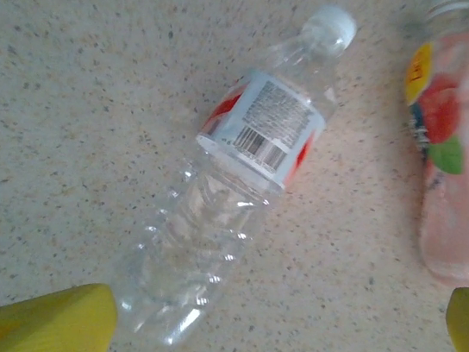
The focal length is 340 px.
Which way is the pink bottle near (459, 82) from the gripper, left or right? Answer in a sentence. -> From the hand's current position, the pink bottle near (459, 82) is to the right.
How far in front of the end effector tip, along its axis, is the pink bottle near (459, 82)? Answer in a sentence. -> The fingertips would draw even with the pink bottle near (459, 82) after a forward move of 14.8 centimetres.
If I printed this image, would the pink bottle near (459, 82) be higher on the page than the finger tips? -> Yes.
